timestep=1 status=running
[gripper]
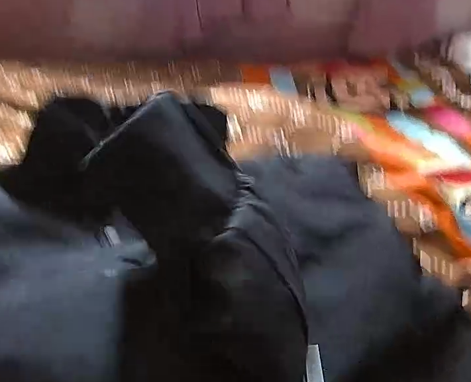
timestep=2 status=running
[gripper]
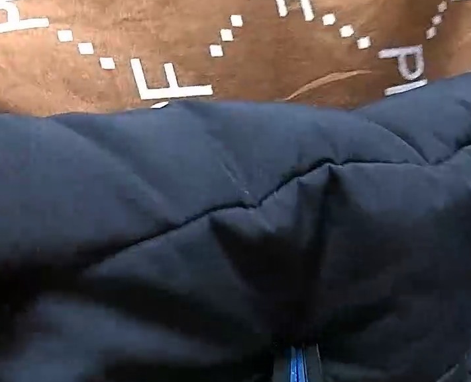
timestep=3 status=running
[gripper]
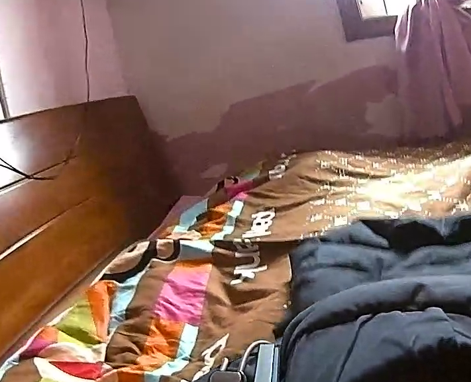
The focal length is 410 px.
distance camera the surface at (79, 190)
Approx. 115.0 centimeters
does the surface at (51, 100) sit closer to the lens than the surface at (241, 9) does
Yes
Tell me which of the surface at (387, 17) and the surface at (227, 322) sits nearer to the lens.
The surface at (227, 322)
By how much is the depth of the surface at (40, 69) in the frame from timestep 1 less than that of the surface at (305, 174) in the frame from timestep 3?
35.9 centimeters
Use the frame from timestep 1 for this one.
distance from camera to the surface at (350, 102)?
Approx. 103.6 centimeters
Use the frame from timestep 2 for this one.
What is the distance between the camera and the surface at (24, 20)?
Approx. 11.9 centimeters
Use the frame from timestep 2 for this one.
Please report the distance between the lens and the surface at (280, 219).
Approx. 8.7 centimeters
